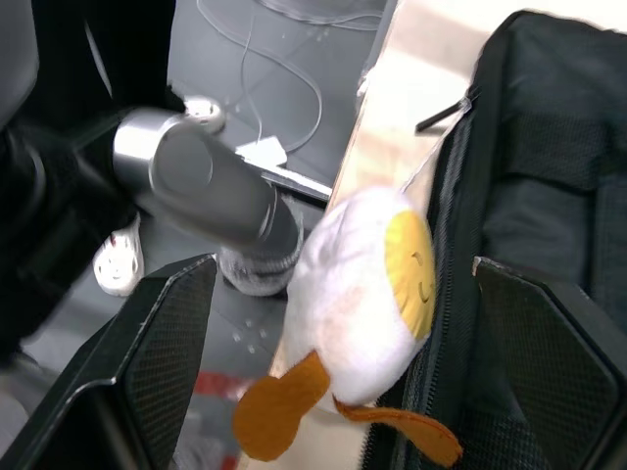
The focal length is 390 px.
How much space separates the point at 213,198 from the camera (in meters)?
0.352

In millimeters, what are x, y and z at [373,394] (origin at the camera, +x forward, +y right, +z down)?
(142, 23, 60)

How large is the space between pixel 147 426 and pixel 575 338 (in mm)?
76

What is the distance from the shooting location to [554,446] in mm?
71

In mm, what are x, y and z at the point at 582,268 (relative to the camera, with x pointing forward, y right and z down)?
(165, 118, 16)

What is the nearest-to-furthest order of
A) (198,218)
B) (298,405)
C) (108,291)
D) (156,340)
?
(156,340)
(298,405)
(198,218)
(108,291)

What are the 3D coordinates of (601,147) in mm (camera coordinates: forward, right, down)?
(177, 136, -40)

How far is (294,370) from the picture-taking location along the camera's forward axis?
135 millimetres

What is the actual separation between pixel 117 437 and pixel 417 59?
0.276 m

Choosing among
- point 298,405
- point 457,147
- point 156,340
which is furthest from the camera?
point 457,147

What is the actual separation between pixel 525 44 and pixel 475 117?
5.1 centimetres

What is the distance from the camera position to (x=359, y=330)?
0.143 m

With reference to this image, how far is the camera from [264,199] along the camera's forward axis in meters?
0.423

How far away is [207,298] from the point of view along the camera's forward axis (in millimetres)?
98

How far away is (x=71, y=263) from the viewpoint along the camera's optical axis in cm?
25.1

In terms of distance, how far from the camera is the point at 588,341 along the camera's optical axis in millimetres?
65

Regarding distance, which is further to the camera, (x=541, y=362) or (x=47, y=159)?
(x=47, y=159)

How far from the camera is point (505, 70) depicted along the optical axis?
206mm

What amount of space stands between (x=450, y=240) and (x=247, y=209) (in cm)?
25.5

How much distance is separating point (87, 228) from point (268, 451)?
20.4 cm

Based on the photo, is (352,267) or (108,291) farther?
(108,291)

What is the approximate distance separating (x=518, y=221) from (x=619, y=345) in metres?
0.121

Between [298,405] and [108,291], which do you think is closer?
[298,405]
